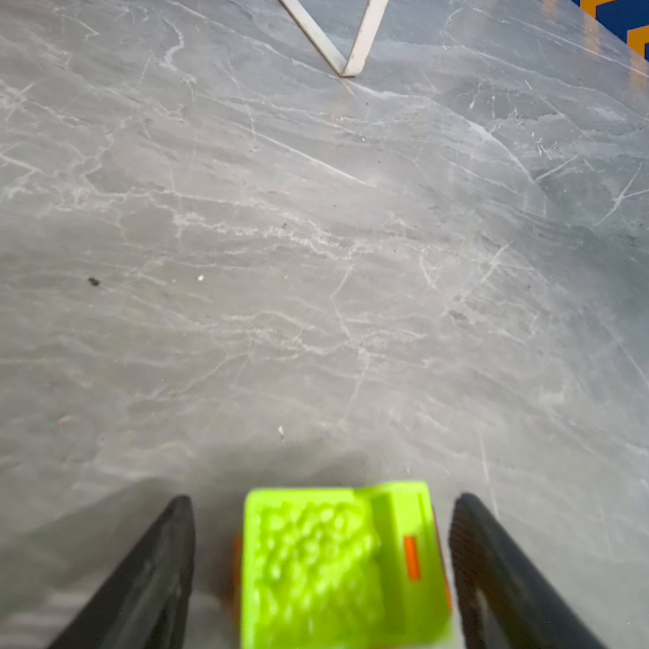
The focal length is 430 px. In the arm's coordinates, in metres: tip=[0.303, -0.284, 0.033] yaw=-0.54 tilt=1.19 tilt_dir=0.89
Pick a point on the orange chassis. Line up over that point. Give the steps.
Orange chassis: pixel (412, 551)
Where the gripper would land: (321, 522)
Gap right in the image ≈ 0.013 m
Gap up in the image ≈ -0.006 m
Image right, in the arm's axes = (cos(yaw), sin(yaw)) = (cos(-0.54), sin(-0.54)) = (0.858, -0.514)
Image up, in the arm's axes = (-sin(yaw), cos(yaw)) = (0.514, 0.858)
Move = gap right × image right + gap up × image up = 0.013 × (0.858, -0.514) + (-0.006) × (0.514, 0.858) = (0.008, -0.012) m
Target = tip + move = (0.303, -0.284) + (0.008, -0.012) = (0.311, -0.296) m
Distance to move = √(0.008² + (-0.012)²) = 0.014 m
Already lined up (within 0.02 m)? 0.014 < 0.02, so yes
